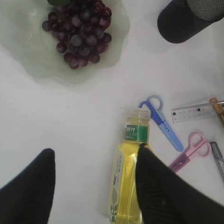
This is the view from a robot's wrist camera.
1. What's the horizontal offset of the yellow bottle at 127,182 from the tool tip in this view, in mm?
Right by 55 mm.
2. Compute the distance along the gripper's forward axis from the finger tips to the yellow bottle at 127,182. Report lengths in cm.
Approximately 20.9 cm.
